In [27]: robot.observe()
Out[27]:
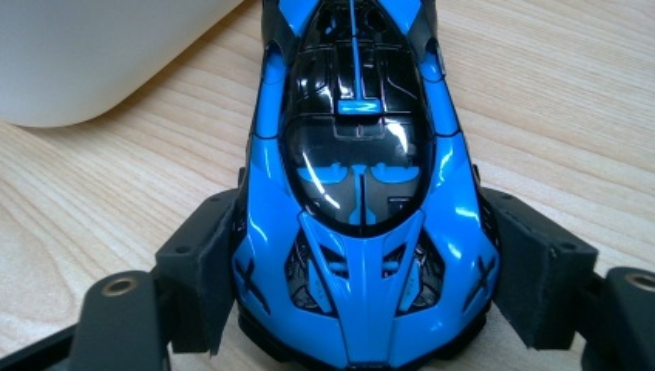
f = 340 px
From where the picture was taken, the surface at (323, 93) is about 8.2 centimeters away.
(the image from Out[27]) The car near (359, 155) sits 7.6 centimeters from the camera.
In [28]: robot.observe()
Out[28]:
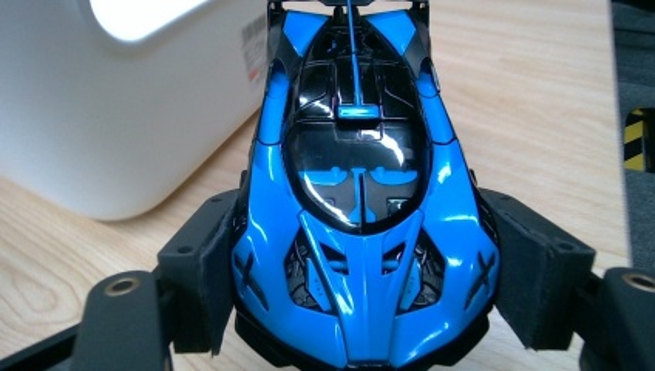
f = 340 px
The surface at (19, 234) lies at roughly 17.8 centimeters from the camera.
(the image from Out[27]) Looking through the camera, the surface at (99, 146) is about 12.9 centimeters away.
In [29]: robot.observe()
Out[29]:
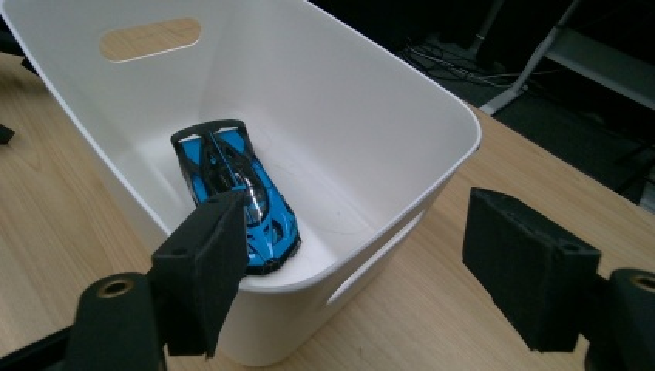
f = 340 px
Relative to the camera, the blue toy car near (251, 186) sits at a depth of 27.9 centimeters.
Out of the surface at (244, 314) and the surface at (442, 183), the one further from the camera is the surface at (442, 183).
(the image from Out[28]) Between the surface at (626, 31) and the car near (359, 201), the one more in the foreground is the car near (359, 201).
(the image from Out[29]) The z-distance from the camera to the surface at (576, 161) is 161.3 centimeters.
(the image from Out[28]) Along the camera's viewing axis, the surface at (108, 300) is 5.6 centimeters out.
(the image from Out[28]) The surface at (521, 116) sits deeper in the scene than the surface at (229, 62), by 5.2 centimeters.
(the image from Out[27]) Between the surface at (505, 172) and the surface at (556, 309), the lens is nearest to the surface at (556, 309).
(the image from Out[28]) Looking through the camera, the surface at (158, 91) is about 14.3 centimeters away.
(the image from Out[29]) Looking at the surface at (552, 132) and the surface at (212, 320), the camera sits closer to the surface at (212, 320).
